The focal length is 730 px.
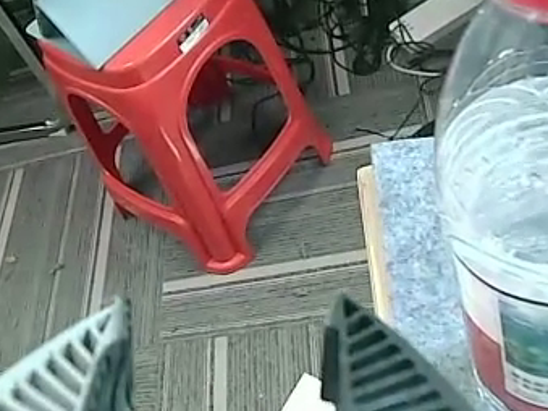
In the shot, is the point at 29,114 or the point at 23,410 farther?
the point at 29,114

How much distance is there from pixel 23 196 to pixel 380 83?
773mm

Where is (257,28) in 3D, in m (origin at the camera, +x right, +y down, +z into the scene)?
(-0.025, -0.278, 1.143)

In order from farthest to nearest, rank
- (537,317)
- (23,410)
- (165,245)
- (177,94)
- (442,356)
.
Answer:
1. (165,245)
2. (177,94)
3. (442,356)
4. (537,317)
5. (23,410)

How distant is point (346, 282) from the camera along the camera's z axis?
121.5 cm

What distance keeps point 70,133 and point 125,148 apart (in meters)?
0.156

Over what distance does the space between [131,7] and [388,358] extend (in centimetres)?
99.3

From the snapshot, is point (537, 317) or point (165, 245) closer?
point (537, 317)

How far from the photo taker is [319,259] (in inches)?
49.20

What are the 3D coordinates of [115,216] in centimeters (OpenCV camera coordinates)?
(-31.2, 2.1, 141.8)

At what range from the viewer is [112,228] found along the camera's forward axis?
140.1 cm

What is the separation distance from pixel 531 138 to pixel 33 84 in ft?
5.608

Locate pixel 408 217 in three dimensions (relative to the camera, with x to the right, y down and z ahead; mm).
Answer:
(63, 6, 352)

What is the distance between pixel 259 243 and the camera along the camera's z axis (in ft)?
4.257

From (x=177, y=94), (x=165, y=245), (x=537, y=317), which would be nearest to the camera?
(x=537, y=317)

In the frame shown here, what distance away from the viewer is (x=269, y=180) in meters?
1.261

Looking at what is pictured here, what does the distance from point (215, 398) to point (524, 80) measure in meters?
1.070

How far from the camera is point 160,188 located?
1.421 m

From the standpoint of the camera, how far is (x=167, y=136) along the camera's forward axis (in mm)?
1068

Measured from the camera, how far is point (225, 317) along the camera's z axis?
48.61 inches

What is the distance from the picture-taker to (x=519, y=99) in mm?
160

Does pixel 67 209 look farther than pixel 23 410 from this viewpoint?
Yes

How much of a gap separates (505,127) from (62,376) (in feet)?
0.361
